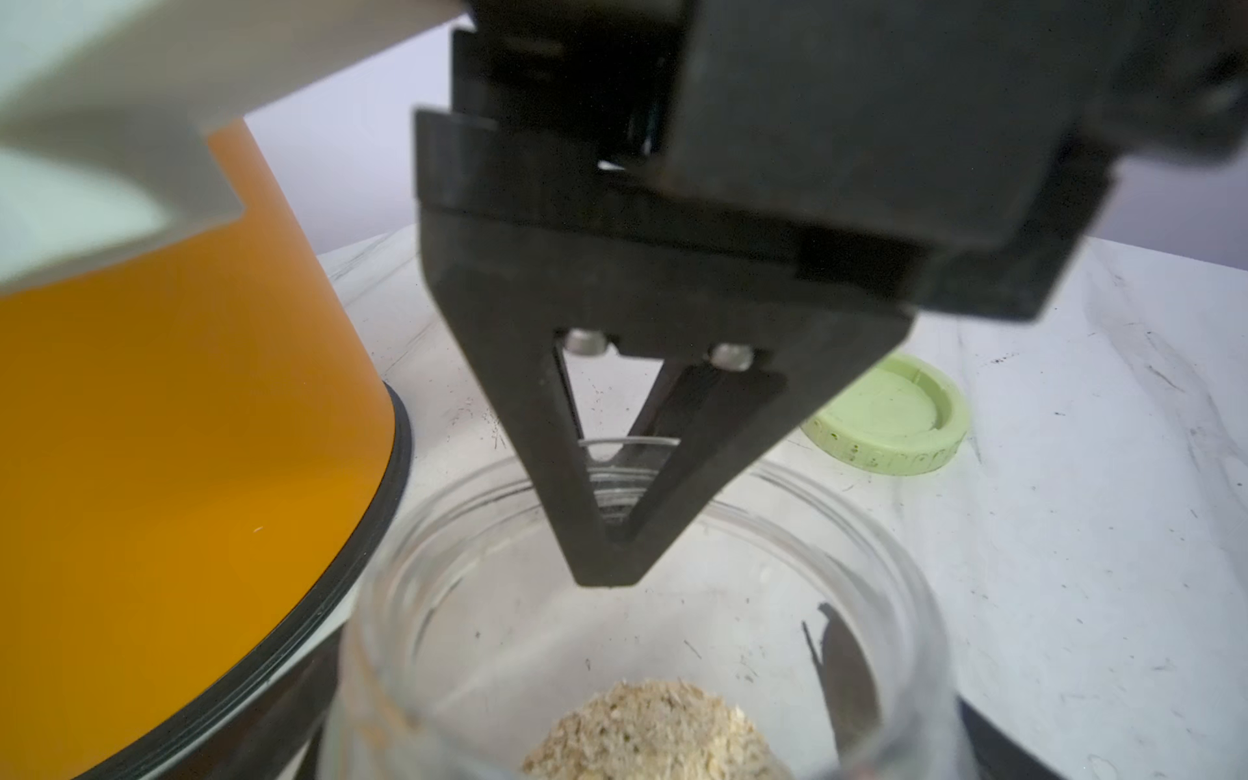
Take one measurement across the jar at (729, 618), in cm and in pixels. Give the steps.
Actual size ≈ 22.4 cm
Opposite edges: (350, 619), (939, 618)
Size in pixels = sqrt((939 - 350)^2 + (619 - 618)^2) = 589 px
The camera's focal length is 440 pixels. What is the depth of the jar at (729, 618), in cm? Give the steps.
Depth = focal length * actual size / size in pixels = 440 * 22.4 / 589 = 16.7 cm
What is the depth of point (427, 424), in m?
0.258
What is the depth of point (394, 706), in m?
0.146
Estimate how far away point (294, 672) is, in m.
0.072
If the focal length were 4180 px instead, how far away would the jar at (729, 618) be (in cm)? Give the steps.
Depth = focal length * actual size / size in pixels = 4180 * 22.4 / 589 = 159.0 cm
